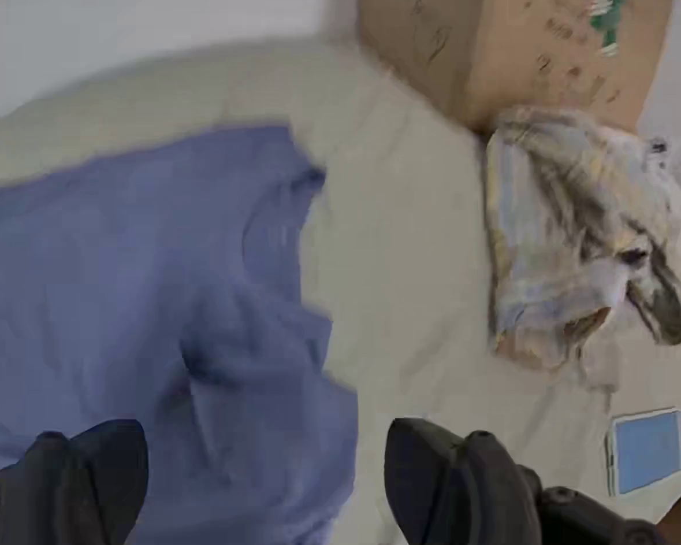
### distance camera the shirt at pixel (x=82, y=308)
Round it.
approximately 0.24m

### Need depth of the point at (x=224, y=63) from the camera. Round it.
approximately 0.62m

### Is it the point at (x=237, y=507) or the point at (x=147, y=227) that's closer to the camera?
the point at (x=237, y=507)

### Of the point at (x=85, y=250) and the point at (x=477, y=130), which lies nearer to the camera?
the point at (x=85, y=250)

### How far into the scene is the point at (x=164, y=143), counting from the camera? Round it.
approximately 0.40m

